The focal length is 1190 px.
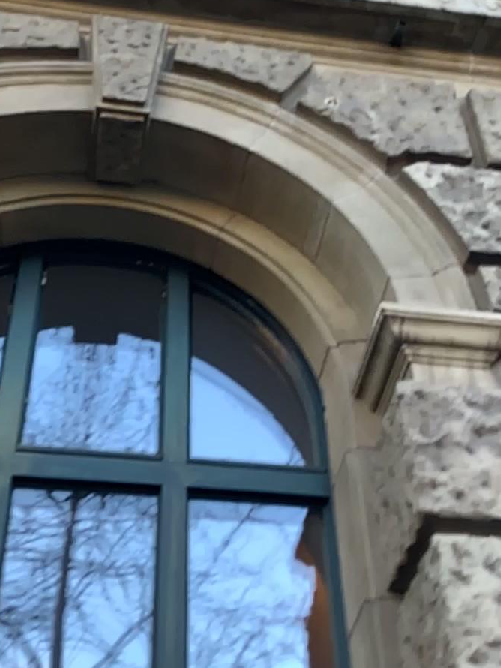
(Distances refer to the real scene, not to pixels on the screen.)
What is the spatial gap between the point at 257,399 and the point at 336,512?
1.22 meters

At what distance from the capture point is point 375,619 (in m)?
3.30

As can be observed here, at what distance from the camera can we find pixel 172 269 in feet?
14.7

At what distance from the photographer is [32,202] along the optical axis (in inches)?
165

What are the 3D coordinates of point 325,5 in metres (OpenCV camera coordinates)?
(0.30, -1.31, 4.63)

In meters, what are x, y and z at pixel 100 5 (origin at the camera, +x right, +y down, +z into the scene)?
(-0.57, -1.25, 4.43)

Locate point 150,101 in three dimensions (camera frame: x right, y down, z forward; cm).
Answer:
(-35, -82, 416)

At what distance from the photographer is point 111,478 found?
12.2 ft

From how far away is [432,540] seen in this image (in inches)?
121

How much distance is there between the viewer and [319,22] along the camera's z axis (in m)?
4.62

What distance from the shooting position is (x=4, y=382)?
3859 mm

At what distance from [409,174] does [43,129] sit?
4.28 feet

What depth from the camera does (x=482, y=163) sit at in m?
4.16

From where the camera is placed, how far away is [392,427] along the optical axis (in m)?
3.42
